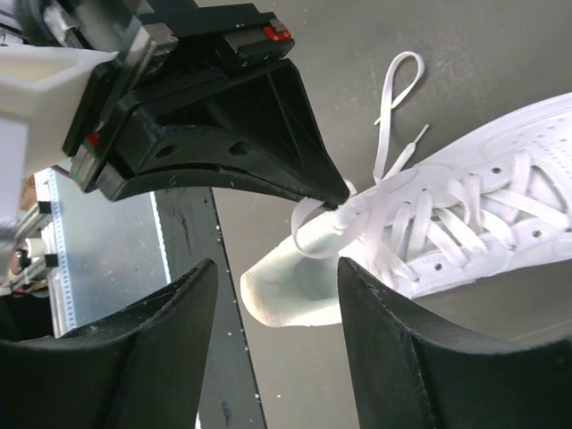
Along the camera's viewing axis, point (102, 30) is 5.0 inches out.
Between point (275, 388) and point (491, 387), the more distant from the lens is point (275, 388).
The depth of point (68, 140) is 4.9 inches.
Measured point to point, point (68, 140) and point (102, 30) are 1.7 inches apart.
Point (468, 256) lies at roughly 7.2 inches from the camera.
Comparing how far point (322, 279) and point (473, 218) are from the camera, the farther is point (322, 279).
